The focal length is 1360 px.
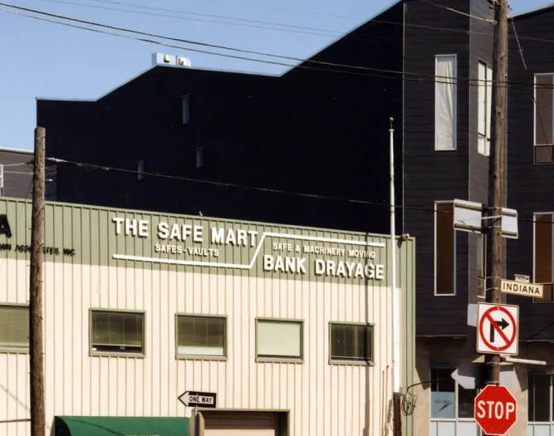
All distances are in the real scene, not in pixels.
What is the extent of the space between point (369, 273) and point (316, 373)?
381 centimetres

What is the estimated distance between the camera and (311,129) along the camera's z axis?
167 ft

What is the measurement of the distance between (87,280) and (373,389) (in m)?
10.9

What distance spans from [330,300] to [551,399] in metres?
10.6

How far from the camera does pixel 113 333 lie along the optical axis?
37.7 m

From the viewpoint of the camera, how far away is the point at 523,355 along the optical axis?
48315 millimetres

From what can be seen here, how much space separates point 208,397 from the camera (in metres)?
35.9

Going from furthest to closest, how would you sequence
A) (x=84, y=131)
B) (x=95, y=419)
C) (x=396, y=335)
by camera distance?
1. (x=84, y=131)
2. (x=396, y=335)
3. (x=95, y=419)

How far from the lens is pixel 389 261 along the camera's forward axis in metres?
44.1

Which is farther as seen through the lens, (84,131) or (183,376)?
(84,131)

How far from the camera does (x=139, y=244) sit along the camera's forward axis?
126 ft

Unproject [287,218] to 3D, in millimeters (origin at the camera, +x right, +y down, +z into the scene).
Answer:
(404, 40, 52542)

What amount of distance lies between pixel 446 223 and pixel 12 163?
1052 inches

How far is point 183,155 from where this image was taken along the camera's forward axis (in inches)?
2260

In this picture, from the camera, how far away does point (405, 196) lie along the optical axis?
45.6 metres

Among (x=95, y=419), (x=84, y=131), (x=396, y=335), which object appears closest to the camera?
(x=95, y=419)

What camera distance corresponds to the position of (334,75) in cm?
4992

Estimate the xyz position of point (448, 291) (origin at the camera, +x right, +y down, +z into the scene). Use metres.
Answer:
(5.61, 2.45, 45.32)

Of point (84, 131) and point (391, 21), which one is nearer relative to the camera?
point (391, 21)

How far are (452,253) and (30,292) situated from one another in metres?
17.3

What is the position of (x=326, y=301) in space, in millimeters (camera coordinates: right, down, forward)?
(1533, 2591, 42214)

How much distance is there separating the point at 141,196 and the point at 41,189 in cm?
2756
